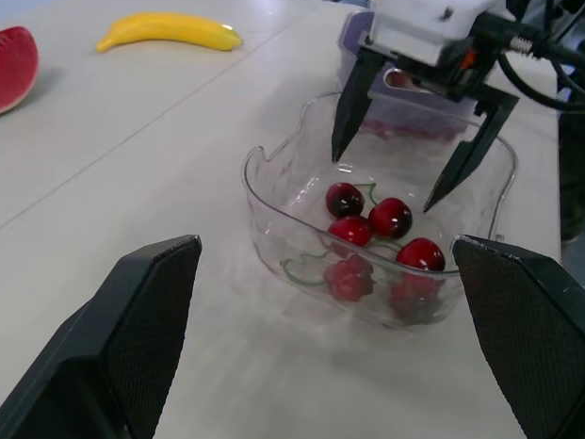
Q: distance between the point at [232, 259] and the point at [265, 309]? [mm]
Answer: About 45mm
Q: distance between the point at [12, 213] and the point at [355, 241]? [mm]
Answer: About 258mm
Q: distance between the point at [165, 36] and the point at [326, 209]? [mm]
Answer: About 381mm
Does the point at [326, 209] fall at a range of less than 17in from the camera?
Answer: Yes
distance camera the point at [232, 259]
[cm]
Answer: About 25.7cm
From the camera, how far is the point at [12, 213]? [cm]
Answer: About 27.8cm
